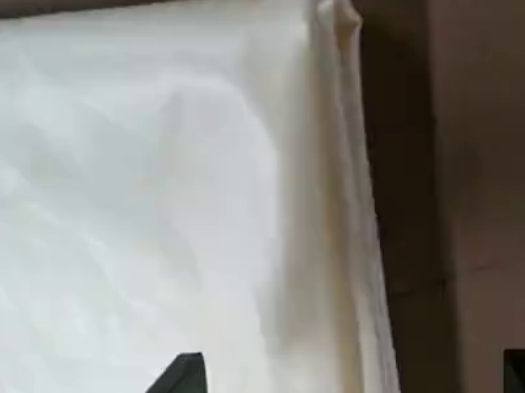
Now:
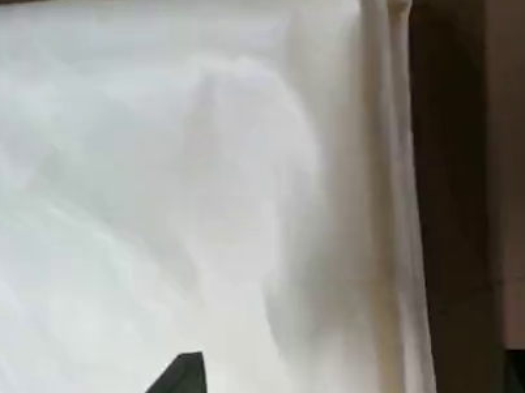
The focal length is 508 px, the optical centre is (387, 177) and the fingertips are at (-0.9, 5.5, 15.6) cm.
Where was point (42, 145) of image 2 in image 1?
[32, 154]
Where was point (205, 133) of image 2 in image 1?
[177, 142]
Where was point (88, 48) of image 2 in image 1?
[68, 63]
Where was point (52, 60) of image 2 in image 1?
[36, 74]
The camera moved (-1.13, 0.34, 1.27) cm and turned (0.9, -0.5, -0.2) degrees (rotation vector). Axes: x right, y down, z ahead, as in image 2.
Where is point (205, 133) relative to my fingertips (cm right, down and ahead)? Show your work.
Same point in image 1: (177, 142)
Lens distortion: small
Corrected for the turn = (177, 142) rotated by (-0.9, 0.5, 0.2) degrees = (182, 149)
Disparity in x = 182 − 205 = -23 px
Pixels from centre = 182 − 387 = -205 px
Depth = (focal length × move right − pixels from centre × move ahead) ÷ disparity = (508 × (-1.13) − (-205) × 1.27) ÷ (-23) = (-574.04 − (-260.35)) ÷ (-23) = -313.69 ÷ (-23) = 13.6 cm
Right of the camera = (x − centre x) × depth ÷ focal length = (205 − 387) × 13.6 ÷ 508 = -4.9 cm
Down from the camera = (y − centre y) × depth ÷ focal length = (133 − 177) × 13.6 ÷ 508 = -1.2 cm
Offset = (right, down, depth) − fingertips = (-4.9, -1.2, 13.6) − (-0.9, 5.5, 15.6) = (-4.0, -6.7, -2.0) cm
Between the fingers? no
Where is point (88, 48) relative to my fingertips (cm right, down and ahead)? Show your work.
Same point in image 1: (68, 63)
Lens distortion: small
Corrected for the turn = (68, 63) rotated by (-0.9, 0.5, 0.2) degrees = (76, 71)
Disparity in y = 71 − 48 = 23 px
Pixels from centre = 71 − 177 = -106 px
Depth = (focal length × move down − pixels from centre × move ahead) ÷ disparity = (508 × 0.34 − (-106) × 1.27) ÷ 23 = (172.72 − (-134.62)) ÷ 23 = 307.34 ÷ 23 = 13.4 cm
Right of the camera = (x − centre x) × depth ÷ focal length = (88 − 387) × 13.4 ÷ 508 = -7.9 cm
Down from the camera = (y − centre y) × depth ÷ focal length = (48 − 177) × 13.4 ÷ 508 = -3.4 cm
Offset = (right, down, depth) − fingertips = (-7.9, -3.4, 13.4) − (-0.9, 5.5, 15.6) = (-7.0, -8.9, -2.2) cm
Between the fingers? no
